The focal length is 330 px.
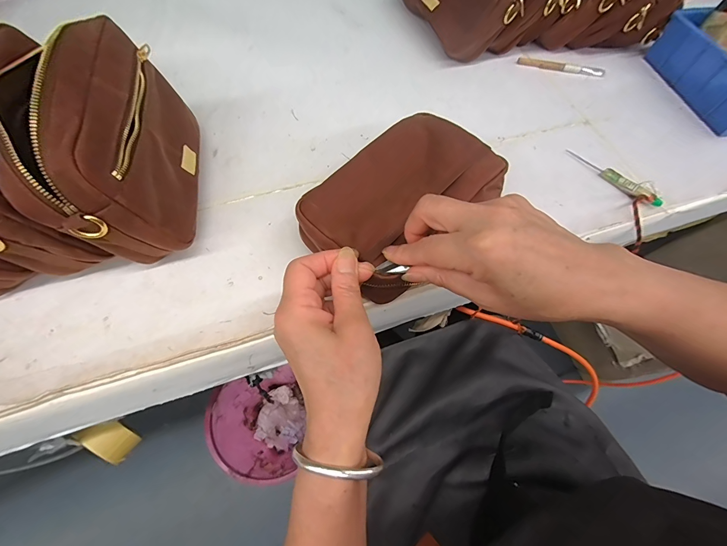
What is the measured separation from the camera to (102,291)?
311 millimetres

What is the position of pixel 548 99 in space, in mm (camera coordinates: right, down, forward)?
(258, -242, 465)

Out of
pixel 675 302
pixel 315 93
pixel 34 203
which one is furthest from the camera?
pixel 315 93

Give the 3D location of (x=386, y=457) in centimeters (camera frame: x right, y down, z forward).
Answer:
(2.7, 21.9, 39.7)

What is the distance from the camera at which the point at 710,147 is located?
448 mm

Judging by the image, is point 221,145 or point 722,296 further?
point 221,145

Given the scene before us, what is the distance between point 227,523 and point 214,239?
1.083 m

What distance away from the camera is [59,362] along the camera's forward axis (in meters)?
0.276

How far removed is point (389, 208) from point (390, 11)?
0.454 meters

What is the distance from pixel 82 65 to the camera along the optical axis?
0.247 meters

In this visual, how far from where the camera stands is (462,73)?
48.2cm

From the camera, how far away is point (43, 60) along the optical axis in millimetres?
227

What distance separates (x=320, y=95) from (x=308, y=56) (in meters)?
0.087

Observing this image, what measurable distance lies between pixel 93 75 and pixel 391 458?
18.20 inches

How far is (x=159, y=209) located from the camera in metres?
0.282

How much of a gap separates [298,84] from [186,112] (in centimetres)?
16.1

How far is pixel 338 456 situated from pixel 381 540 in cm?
23.5

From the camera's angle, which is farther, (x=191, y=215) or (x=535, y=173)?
(x=535, y=173)

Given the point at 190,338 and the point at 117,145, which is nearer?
the point at 117,145

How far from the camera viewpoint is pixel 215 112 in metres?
0.417

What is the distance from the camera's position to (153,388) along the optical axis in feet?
0.982

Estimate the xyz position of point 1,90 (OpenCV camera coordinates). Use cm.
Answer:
(-25.1, -12.6, 23.1)

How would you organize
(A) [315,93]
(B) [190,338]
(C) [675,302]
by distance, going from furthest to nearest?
(A) [315,93], (B) [190,338], (C) [675,302]
